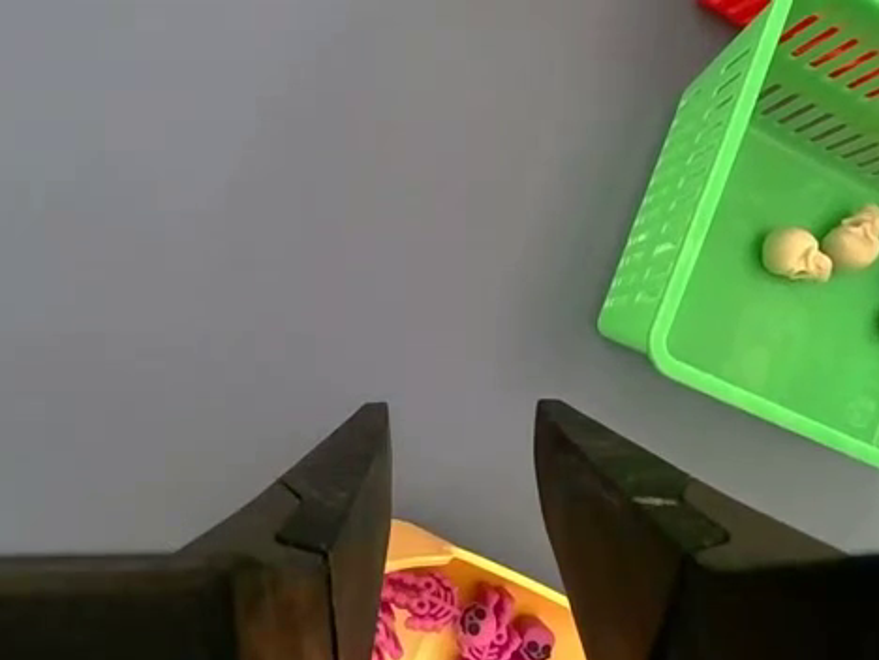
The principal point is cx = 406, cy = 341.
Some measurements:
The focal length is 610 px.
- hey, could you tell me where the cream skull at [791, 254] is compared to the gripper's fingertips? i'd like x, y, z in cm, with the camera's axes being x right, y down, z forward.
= 11.9, -4.7, 9.1
